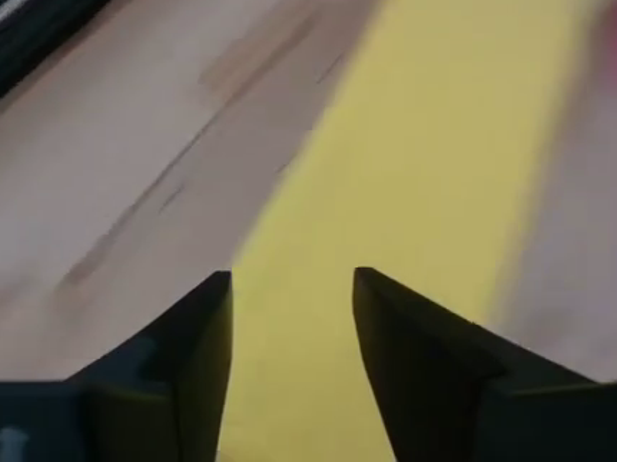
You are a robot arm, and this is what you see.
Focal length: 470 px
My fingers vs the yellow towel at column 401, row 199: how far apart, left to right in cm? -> right 6.4 cm
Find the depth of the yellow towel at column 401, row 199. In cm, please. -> approx. 22.4 cm
